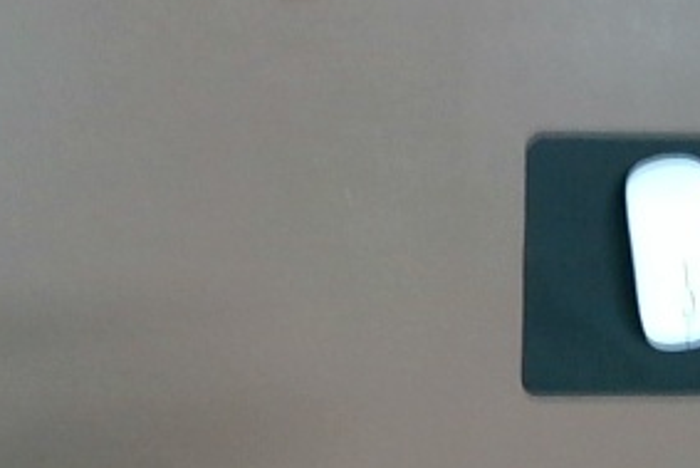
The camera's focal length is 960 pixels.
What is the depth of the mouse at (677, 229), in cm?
57.7
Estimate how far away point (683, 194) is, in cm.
57.1
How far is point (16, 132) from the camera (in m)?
0.570
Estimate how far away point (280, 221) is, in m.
0.579
